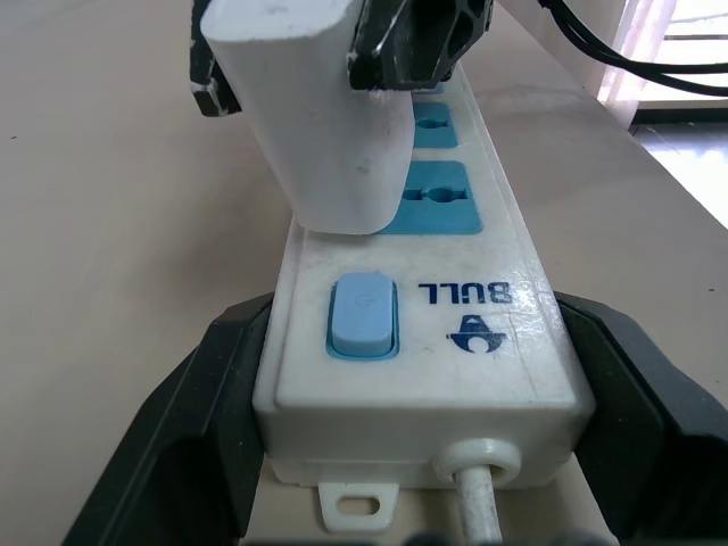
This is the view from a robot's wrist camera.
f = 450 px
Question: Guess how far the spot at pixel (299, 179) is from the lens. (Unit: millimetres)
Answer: 82 mm

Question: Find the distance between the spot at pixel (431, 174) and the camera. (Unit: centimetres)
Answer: 11.8 cm

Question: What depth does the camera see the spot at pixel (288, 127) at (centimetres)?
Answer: 7.0 cm

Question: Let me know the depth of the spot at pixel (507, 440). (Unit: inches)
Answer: 3.0 in

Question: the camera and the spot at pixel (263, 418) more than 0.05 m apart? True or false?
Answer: True

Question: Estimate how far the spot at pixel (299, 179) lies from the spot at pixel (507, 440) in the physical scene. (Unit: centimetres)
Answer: 5.8 cm

